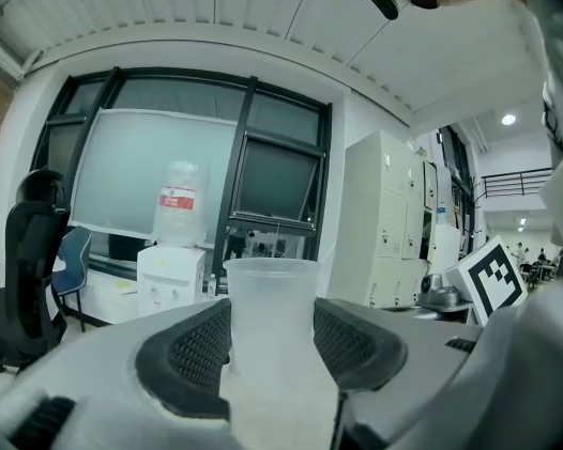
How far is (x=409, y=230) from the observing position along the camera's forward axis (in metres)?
1.059

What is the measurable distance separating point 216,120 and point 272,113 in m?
0.633

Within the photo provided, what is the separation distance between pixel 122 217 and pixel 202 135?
108.1 cm

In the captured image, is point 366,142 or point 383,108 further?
point 383,108

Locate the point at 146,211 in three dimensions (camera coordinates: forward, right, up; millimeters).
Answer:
(1182, -1210, 122)

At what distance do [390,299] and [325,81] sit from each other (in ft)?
6.839

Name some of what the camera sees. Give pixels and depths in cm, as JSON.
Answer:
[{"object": "cup", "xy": [271, 301], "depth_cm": 8.4}]

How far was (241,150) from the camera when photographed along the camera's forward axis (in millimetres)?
1347

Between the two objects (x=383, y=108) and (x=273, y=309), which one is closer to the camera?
(x=273, y=309)

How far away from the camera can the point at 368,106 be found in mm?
1508

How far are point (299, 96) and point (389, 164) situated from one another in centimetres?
131.4

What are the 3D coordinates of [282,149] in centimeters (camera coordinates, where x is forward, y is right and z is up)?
(154.1, 1.0, 76.8)

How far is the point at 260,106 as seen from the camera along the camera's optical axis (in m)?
1.547

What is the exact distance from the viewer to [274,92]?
1508 millimetres

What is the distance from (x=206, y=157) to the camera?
1.322 m

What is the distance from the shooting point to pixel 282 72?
1.261m

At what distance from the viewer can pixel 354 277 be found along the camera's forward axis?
1.066 metres

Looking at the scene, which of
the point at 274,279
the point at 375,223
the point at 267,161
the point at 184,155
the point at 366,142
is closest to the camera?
the point at 274,279
